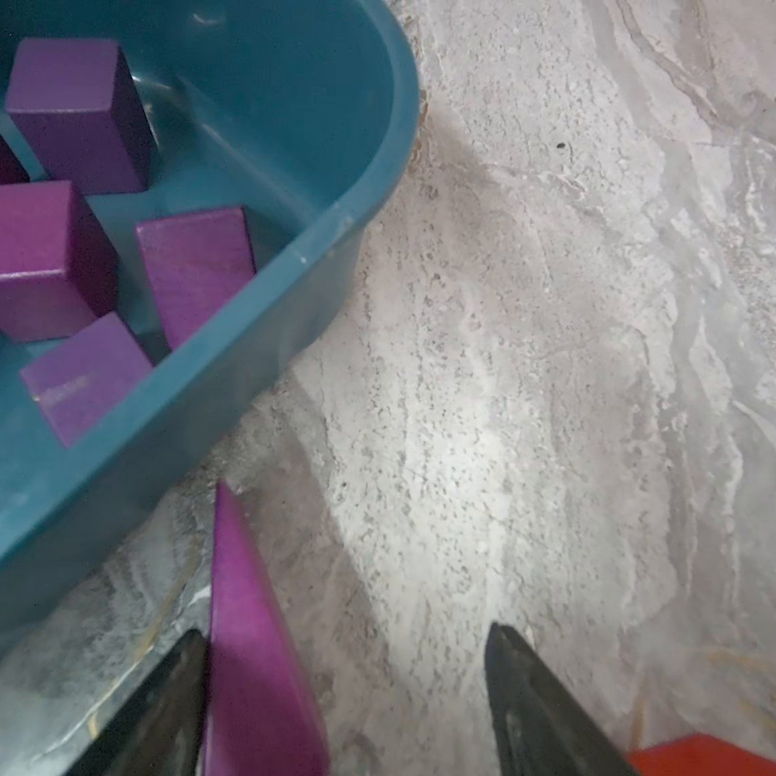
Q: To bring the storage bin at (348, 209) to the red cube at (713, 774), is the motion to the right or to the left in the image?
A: right
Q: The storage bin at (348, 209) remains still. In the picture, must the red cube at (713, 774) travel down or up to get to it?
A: up
